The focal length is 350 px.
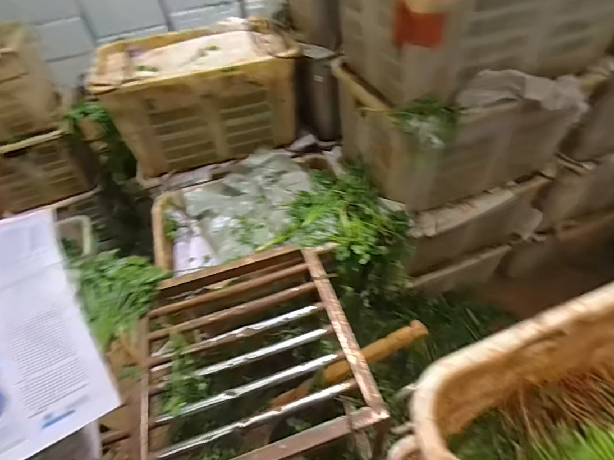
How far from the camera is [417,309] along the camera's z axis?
55.24 inches

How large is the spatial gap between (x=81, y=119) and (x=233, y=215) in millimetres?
1159

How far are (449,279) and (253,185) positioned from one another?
906 millimetres

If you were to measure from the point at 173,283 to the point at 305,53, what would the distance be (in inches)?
34.68

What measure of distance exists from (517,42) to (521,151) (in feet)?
1.43

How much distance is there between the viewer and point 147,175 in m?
1.34

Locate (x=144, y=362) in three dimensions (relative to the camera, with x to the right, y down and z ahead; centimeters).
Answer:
(-32.0, 26.1, 68.3)

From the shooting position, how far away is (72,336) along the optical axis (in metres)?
0.49

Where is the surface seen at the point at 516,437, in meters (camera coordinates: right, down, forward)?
(0.325, 0.322, 0.538)

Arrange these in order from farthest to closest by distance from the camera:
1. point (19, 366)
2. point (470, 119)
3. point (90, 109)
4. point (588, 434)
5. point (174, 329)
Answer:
point (90, 109)
point (470, 119)
point (174, 329)
point (588, 434)
point (19, 366)

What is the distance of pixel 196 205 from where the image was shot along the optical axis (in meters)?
1.28

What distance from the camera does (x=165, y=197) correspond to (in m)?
1.26

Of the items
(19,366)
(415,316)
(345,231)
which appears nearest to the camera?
(19,366)

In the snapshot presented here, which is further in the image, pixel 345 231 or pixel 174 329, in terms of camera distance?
pixel 345 231

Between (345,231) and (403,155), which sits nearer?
(403,155)

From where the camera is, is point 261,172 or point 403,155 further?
point 261,172

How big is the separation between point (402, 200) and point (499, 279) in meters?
0.90

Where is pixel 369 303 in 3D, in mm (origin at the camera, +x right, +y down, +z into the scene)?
(230, 269, 1273)

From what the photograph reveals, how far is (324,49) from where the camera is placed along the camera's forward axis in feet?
4.06

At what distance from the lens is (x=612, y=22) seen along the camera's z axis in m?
0.87

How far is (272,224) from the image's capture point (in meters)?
1.20

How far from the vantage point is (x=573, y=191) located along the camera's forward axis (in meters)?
1.29

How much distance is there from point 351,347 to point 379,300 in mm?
616
